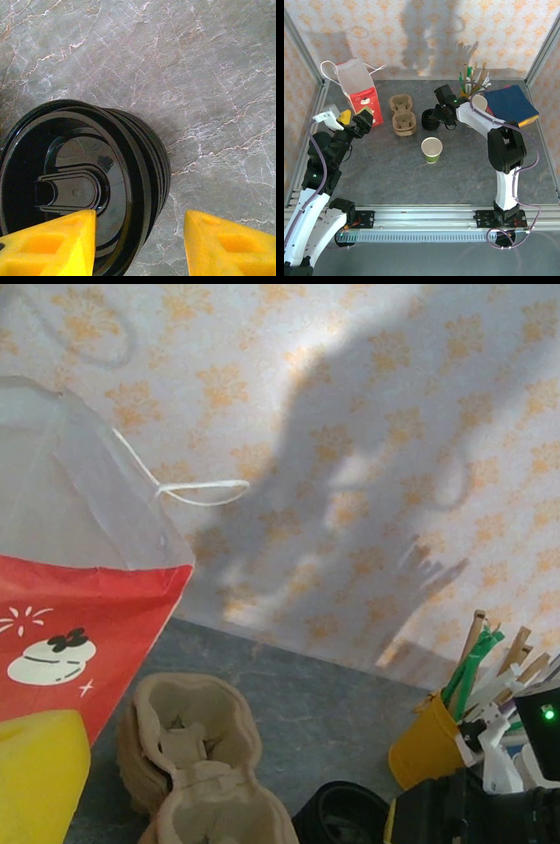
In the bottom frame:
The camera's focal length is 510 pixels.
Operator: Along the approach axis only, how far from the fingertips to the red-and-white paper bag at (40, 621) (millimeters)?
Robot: Around 118 mm forward.
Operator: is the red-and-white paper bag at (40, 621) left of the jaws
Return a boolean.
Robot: True
